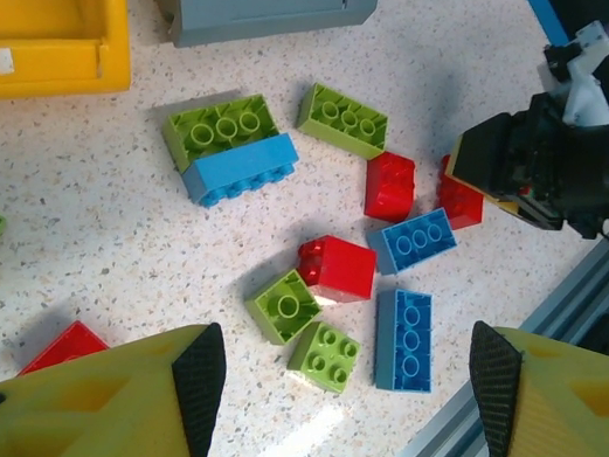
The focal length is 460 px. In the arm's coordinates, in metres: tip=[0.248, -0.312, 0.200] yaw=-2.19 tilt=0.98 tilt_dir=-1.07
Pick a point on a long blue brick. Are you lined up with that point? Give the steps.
Long blue brick: pixel (402, 337)
Going straight down, the gripper lands at: (161, 354)
Gap right in the picture ≈ 0.144 m
Gap up in the picture ≈ 0.013 m
Picture right, in the arm's axes = (cos(yaw), sin(yaw)) = (cos(-2.19), sin(-2.19)) = (-0.580, -0.814)
Picture up, in the arm's axes = (-sin(yaw), cos(yaw)) = (0.814, -0.580)
Move = gap right × picture right + gap up × picture up = 0.144 × (-0.580, -0.814) + 0.013 × (0.814, -0.580) = (-0.073, -0.125) m
Target = tip + move = (0.248, -0.312) + (-0.073, -0.125) = (0.175, -0.437) m
Distance to move = √((-0.073)² + (-0.125)²) = 0.145 m
Lined up (within 0.02 m)? 0.145 ≥ 0.02, so no
